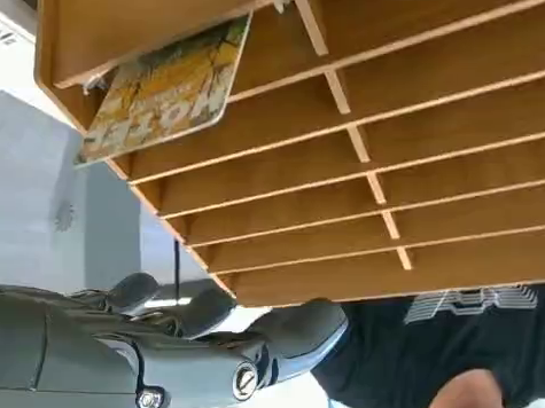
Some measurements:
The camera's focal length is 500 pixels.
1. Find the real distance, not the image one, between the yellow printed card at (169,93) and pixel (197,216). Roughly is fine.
Best guess: 0.11 m.
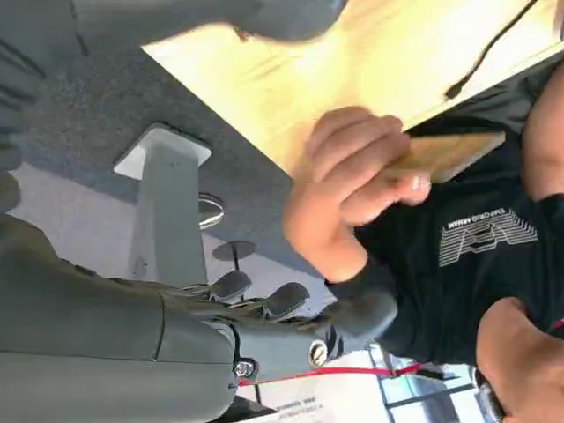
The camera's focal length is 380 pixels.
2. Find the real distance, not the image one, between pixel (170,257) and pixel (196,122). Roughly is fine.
Best guess: 0.56 m.
